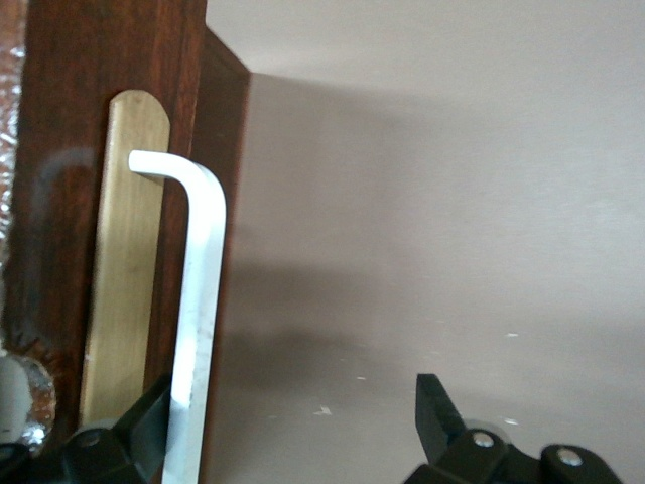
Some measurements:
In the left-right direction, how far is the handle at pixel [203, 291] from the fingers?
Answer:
Left: 0.030 m.
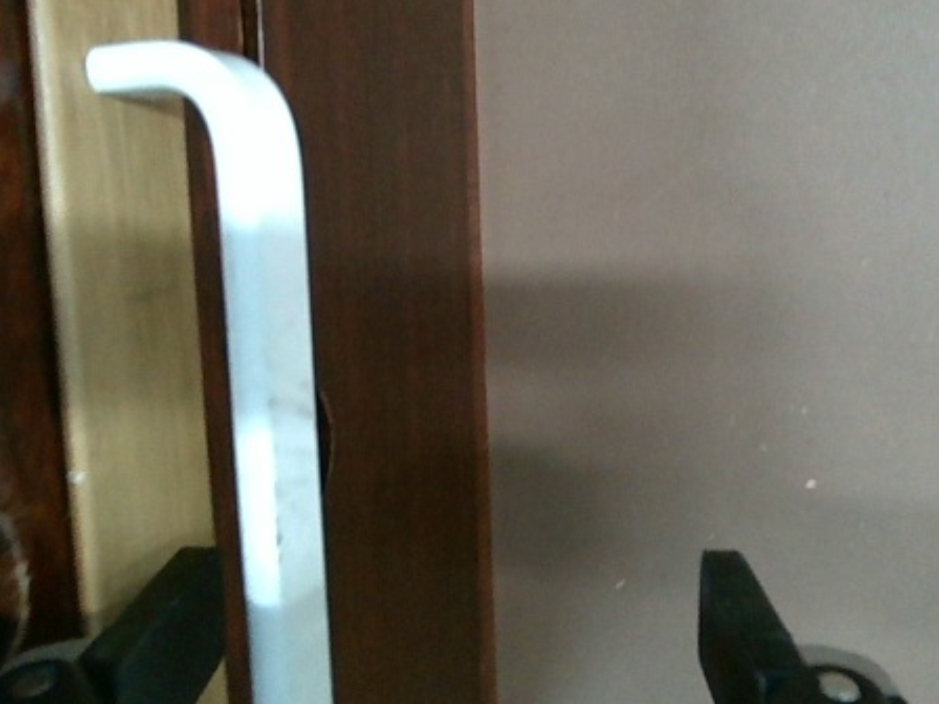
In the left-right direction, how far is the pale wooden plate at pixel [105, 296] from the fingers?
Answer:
Left: 0.057 m.
